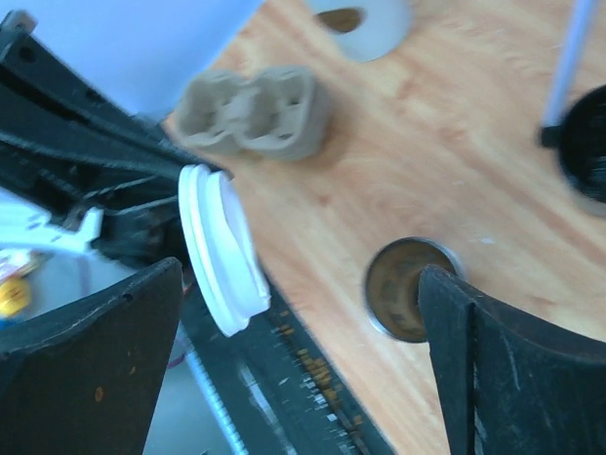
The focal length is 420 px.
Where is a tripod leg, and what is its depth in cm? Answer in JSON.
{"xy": [572, 59], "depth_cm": 34.2}
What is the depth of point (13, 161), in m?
0.20
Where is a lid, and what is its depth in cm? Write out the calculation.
Location: (233, 283)
Edge pixels: (192, 166), (247, 325)
Size in the image = sqrt((247 - 192)**2 + (325 - 166)**2) = 168 px
Actual size ~ 8.1 cm
Depth = focal length * actual size / size in the image = 420 * 8.1 / 168 = 20.2 cm
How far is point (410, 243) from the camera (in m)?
0.36
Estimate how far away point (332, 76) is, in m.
0.57
